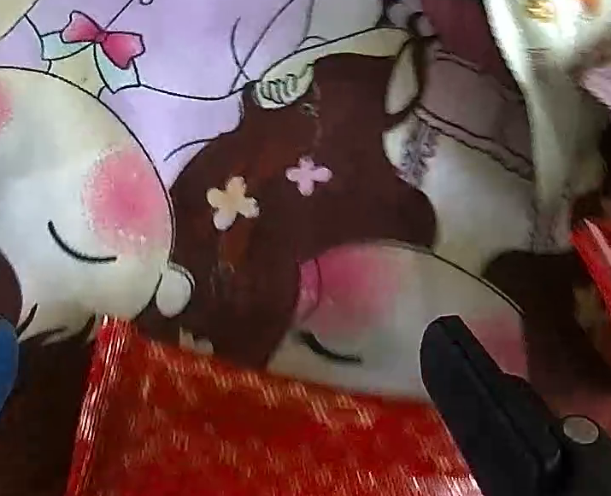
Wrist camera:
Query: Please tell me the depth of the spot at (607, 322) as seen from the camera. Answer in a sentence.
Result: The spot at (607, 322) has a depth from the camera of 13.8 centimeters.
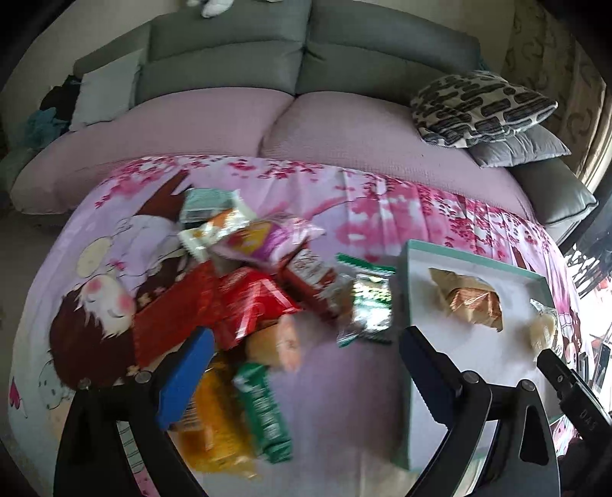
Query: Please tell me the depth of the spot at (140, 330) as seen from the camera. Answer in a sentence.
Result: The spot at (140, 330) has a depth from the camera of 18.0 centimeters.
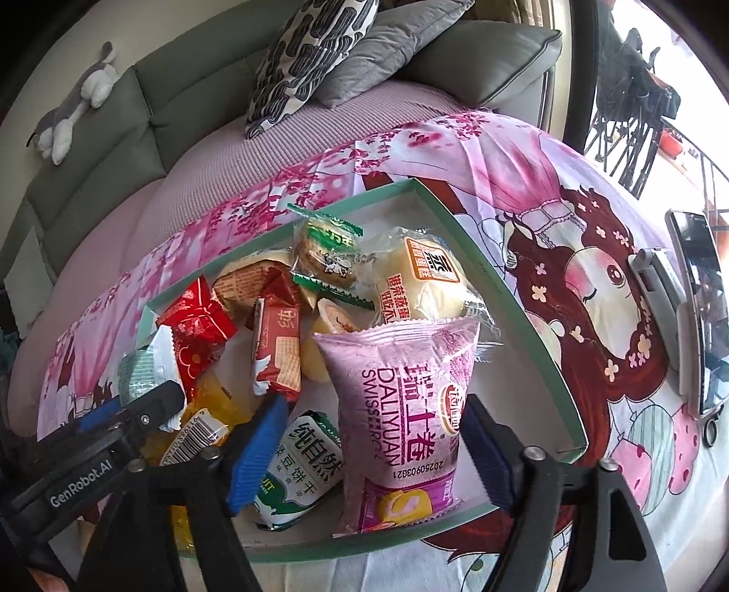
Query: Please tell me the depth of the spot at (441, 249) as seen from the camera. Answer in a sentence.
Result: The spot at (441, 249) has a depth from the camera of 15.2 centimeters.
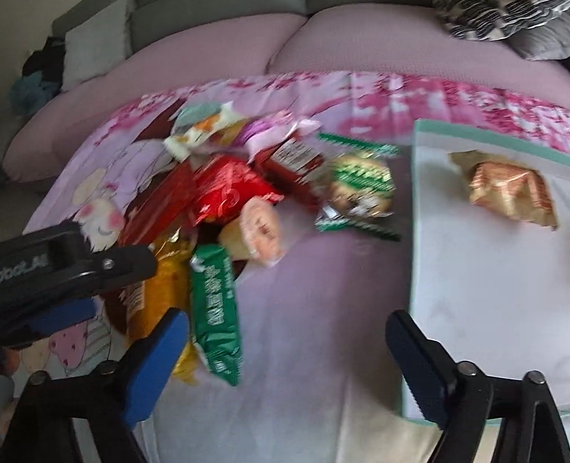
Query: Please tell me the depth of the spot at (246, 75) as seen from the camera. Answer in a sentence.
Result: The spot at (246, 75) has a depth from the camera of 45.8 centimeters.
